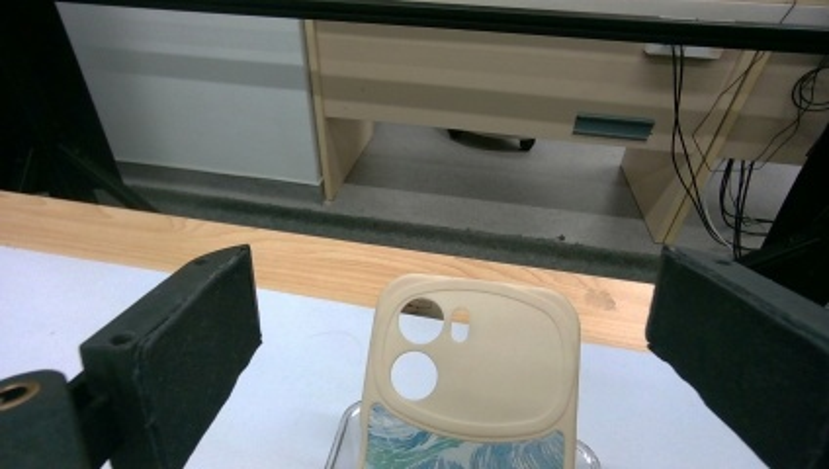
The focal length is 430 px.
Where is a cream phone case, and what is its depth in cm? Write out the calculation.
Location: (493, 421)
Edge pixels: (366, 372), (577, 372)
Size in pixels = 577 - 366 = 211 px
True size ≈ 8.0 cm
Depth = focal length · true size / size in pixels = 430 · 8.0 / 211 = 16.3 cm
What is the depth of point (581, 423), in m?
0.246
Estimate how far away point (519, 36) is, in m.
1.131
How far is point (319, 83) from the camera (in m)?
1.328
